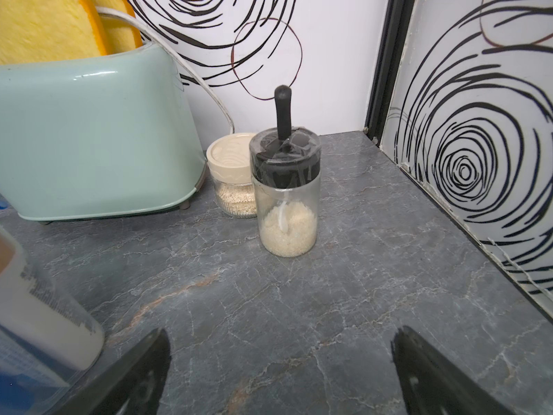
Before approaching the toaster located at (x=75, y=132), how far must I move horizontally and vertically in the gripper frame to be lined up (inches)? 7.8 in to the left; 1.9 in up
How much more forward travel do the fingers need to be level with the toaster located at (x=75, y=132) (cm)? ~16.2 cm
